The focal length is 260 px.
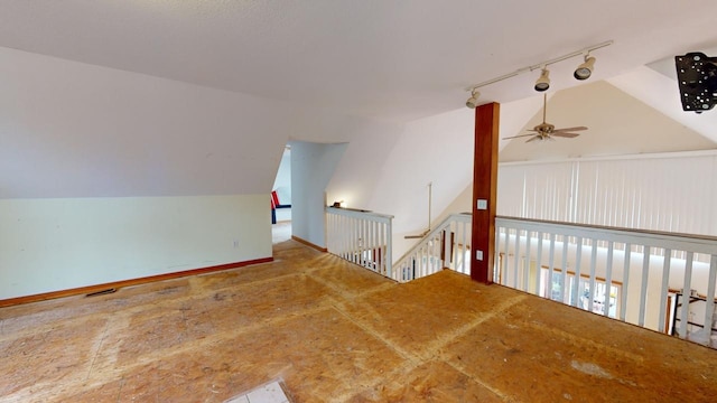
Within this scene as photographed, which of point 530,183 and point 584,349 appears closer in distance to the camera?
point 584,349

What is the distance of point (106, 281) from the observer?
3373 mm

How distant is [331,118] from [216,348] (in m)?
2.94

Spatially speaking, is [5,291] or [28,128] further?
[5,291]

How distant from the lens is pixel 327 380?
169 centimetres

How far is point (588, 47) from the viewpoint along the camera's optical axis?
1.95 m

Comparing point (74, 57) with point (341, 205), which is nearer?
point (74, 57)

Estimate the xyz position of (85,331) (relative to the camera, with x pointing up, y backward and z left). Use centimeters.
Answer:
(-116, -234, 243)

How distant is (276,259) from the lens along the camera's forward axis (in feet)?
15.0

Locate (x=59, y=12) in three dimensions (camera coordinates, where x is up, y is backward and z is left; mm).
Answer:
(1090, -1512, 1724)

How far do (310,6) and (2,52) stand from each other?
239 centimetres

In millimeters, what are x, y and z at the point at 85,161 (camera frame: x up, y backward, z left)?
(433, -2854, 2973)

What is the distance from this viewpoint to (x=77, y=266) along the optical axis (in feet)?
10.6

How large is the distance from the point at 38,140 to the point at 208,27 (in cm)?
234

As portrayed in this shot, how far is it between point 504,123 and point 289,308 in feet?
18.5

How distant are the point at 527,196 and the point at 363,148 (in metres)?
4.89

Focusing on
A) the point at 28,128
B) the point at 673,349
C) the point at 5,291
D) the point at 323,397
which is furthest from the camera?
the point at 5,291

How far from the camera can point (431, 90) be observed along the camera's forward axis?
285 centimetres

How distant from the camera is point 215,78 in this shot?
8.16 ft

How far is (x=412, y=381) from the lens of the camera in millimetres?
1674

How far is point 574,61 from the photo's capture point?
2166 mm

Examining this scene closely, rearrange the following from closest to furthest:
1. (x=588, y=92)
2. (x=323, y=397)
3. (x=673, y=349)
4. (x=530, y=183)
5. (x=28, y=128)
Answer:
(x=323, y=397)
(x=673, y=349)
(x=28, y=128)
(x=588, y=92)
(x=530, y=183)

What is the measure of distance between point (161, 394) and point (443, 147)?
18.8 ft
